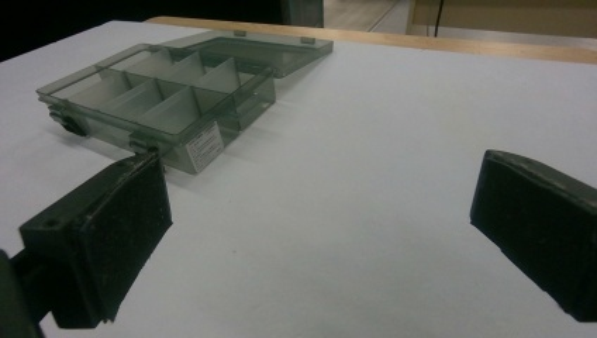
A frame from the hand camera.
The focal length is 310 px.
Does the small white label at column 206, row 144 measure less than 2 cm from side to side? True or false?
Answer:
false
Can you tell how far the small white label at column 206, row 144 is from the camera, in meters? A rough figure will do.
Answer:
0.24 m
